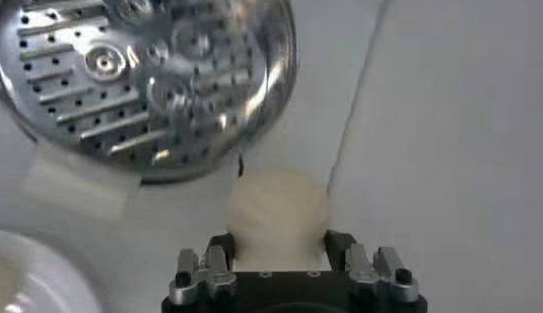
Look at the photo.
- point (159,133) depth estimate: 14.2 in
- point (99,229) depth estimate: 17.6 in
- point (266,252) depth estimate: 8.8 in
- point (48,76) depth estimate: 12.7 in
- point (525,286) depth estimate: 29.8 in
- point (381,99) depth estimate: 27.1 in
